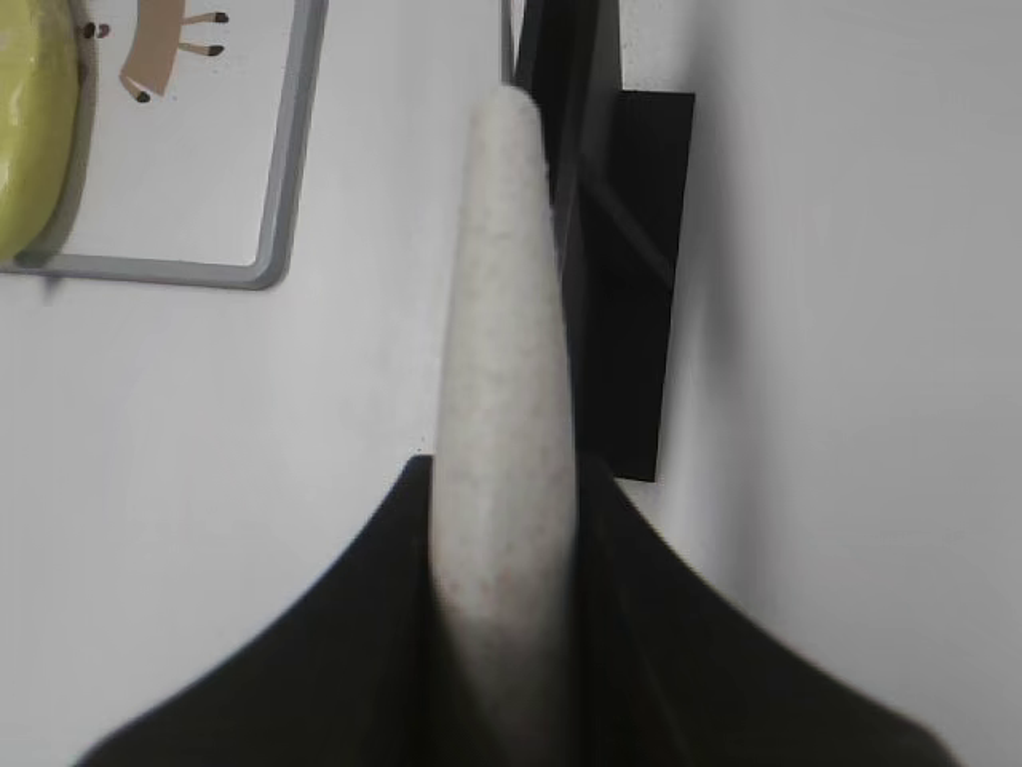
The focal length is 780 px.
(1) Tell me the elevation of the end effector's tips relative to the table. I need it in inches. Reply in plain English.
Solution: The tips are 7.4 inches up.
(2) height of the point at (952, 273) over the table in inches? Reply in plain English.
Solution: It's 0.0 inches up.
